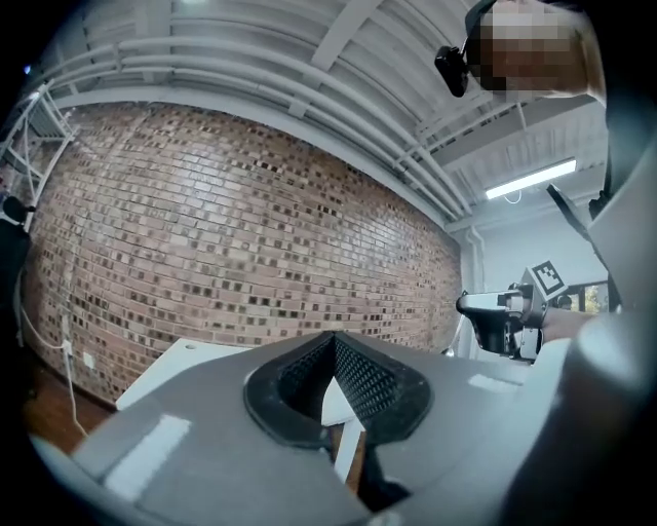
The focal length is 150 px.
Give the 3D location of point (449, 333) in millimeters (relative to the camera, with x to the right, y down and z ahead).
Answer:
(1957, 1211, 2048)

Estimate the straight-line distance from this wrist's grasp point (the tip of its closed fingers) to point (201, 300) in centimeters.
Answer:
94.1

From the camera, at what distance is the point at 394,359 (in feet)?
0.234

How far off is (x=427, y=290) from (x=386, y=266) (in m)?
0.848

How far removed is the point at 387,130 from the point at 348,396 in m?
1.780

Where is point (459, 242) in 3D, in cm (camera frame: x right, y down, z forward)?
(274.2, -36.6, 273.1)

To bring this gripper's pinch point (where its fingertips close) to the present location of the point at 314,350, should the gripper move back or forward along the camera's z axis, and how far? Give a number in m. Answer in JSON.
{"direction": "back", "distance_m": 0.024}

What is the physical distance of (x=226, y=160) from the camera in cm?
82.8

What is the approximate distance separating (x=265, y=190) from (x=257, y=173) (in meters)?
0.150

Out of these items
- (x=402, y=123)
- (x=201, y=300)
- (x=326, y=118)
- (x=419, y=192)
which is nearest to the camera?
(x=201, y=300)

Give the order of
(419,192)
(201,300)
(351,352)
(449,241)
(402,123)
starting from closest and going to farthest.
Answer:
(351,352), (201,300), (402,123), (419,192), (449,241)

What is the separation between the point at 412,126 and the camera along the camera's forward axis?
1.256m

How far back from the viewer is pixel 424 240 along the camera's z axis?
73.89 inches

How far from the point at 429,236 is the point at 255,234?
7.115 ft

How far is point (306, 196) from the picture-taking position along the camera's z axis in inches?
43.23

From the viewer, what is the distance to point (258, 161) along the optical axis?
940 mm

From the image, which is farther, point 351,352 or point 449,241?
point 449,241

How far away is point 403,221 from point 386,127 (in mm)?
1006

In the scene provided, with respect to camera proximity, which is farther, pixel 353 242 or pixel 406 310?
pixel 406 310

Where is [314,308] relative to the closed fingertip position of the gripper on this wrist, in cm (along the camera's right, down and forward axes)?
(-11.5, 27.7, 91.0)

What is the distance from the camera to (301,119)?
1.160 m

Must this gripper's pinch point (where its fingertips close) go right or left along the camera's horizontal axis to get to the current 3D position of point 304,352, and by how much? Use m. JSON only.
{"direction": "left", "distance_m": 0.023}

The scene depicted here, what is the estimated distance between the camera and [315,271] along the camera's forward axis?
3.478ft

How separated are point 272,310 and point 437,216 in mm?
2756

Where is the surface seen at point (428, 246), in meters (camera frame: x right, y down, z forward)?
(1.349, -0.194, 1.920)

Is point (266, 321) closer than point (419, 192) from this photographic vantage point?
Yes

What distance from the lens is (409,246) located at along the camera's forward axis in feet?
5.442
